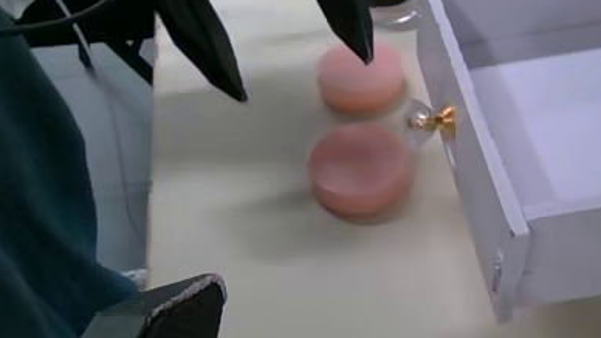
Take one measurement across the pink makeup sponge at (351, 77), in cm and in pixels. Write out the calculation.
True size ≈ 5.1 cm
Edge pixels: (318, 77), (403, 77)
Size in pixels = 403 - 318 = 85 px
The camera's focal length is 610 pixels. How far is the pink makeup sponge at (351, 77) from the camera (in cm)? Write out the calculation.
Depth = focal length × true size / size in pixels = 610 × 5.1 / 85 = 36.6 cm
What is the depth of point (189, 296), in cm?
8.5
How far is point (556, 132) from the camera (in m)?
0.23
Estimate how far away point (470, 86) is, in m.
0.20
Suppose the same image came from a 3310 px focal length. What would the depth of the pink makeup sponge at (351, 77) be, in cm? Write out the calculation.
Depth = focal length × true size / size in pixels = 3310 × 5.1 / 85 = 198.6 cm
